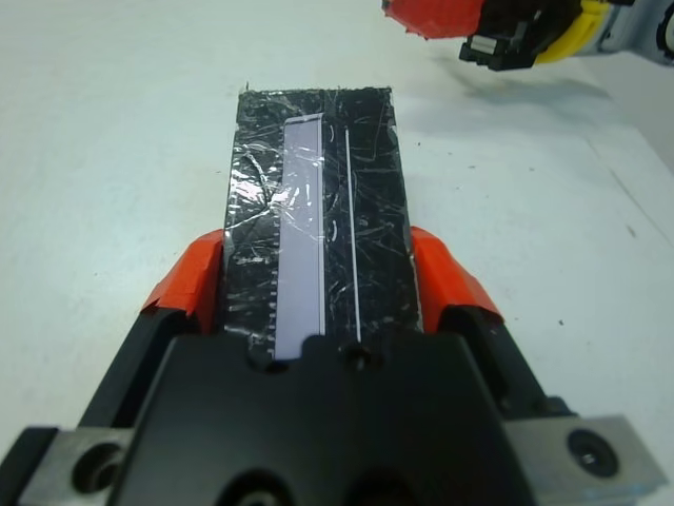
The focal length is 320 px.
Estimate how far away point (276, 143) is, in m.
0.12
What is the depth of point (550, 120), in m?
0.23
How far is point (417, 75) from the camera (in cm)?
24.5
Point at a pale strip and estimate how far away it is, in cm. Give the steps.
Location: (303, 220)
Edges: (280, 236), (324, 236)
Size in the image = 324 - 280 = 44 px
Actual size ≈ 1.5 cm
Distance from the camera = focal length × actual size / size in the image = 320 × 1.5 / 44 = 10.9 cm
